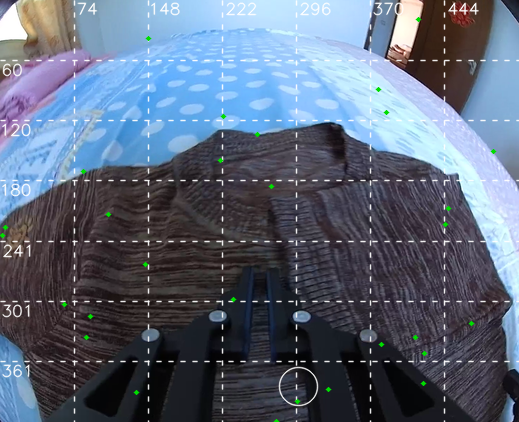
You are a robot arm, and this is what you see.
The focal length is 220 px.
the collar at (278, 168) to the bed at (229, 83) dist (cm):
21.6
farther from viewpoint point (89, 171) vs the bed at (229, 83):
bed at (229, 83)
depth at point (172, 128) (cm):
22.0
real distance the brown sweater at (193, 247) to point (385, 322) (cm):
12.9
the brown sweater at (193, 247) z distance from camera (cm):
13.1
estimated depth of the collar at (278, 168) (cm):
17.3
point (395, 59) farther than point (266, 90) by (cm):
275.1
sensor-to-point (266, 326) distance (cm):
10.7
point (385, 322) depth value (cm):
10.1
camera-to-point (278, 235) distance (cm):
13.6
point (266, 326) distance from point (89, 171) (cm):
21.5
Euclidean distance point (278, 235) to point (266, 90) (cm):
23.6
